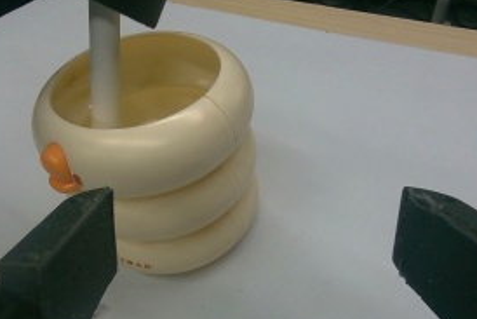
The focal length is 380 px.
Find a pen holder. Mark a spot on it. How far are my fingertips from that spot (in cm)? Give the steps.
Where the fingertips would meet: pixel (250, 215), depth ≈ 11.2 cm
Pen holder: pixel (171, 159), depth ≈ 14.5 cm
Forward = object depth − fingertip depth = 14.5 − 11.2 = 3.3 cm
Right of the fingertips ≈ -2.8 cm
Down from the fingertips ≈ -1.9 cm
Straight-line distance = √(forward² + right² + down²) = √(3.3² + (-2.8)² + (-1.9)²) = 4.7 cm
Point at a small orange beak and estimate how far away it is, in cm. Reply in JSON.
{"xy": [65, 182], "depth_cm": 15.1}
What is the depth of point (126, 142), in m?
0.138
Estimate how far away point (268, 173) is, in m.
0.250
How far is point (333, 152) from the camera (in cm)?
25.6
